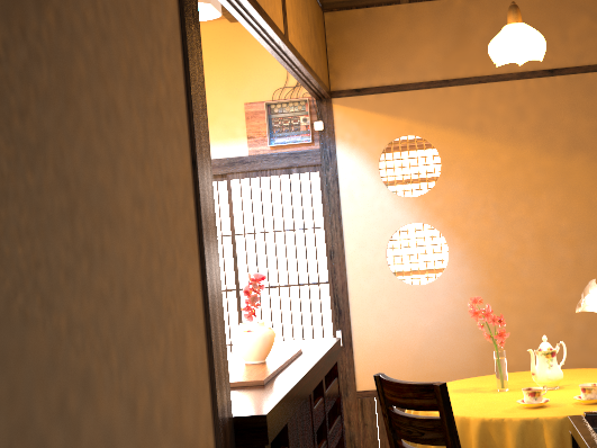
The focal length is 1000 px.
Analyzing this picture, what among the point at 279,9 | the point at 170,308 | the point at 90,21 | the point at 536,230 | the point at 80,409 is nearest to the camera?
the point at 80,409

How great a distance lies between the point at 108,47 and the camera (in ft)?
7.28

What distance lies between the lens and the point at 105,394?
2.01m

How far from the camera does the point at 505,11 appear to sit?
665 centimetres

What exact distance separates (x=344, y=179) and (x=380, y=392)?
316cm

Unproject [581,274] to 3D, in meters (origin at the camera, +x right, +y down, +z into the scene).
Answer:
(1.89, 0.33, 6.56)

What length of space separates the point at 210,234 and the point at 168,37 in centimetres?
59

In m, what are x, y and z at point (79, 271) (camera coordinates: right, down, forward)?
(-0.42, 0.09, 1.93)

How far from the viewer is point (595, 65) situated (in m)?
6.55

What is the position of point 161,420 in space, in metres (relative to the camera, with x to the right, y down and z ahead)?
(-0.32, 0.46, 2.37)

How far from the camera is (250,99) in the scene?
271 inches

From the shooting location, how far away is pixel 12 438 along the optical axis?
5.20ft

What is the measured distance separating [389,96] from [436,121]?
36 cm

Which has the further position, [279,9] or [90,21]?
[279,9]

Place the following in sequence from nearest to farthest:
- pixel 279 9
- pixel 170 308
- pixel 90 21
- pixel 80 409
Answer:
pixel 80 409
pixel 90 21
pixel 170 308
pixel 279 9

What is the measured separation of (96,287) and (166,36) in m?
0.95

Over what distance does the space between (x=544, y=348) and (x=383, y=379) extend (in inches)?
49.2

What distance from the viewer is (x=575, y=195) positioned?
6572 mm

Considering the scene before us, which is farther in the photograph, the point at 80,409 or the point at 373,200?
the point at 373,200

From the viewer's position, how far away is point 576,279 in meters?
6.57

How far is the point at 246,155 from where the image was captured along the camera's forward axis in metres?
6.89

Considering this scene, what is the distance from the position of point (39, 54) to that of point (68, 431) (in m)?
0.68

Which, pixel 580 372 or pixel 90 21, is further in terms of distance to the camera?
pixel 580 372
